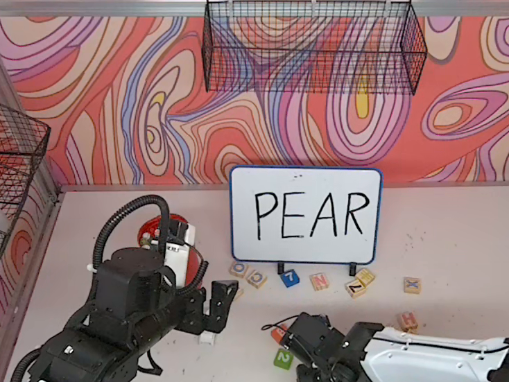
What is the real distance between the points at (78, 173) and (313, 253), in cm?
61.7
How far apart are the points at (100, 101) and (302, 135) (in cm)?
44.7
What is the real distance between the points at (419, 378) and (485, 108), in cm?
75.8
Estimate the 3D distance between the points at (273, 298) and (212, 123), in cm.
41.5
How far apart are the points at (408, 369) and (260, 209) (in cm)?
51.7
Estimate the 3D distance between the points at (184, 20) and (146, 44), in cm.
9.2
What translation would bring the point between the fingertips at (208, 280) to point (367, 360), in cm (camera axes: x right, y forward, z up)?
21.1, -12.1, -8.8
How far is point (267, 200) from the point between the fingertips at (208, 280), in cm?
30.9
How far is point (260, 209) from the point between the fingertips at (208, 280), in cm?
31.0
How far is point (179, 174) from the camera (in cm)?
123.7
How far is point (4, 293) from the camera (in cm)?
106.2
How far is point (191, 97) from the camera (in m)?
1.083
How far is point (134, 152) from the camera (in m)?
1.187
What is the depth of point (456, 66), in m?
1.037
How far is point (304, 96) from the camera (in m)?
1.093
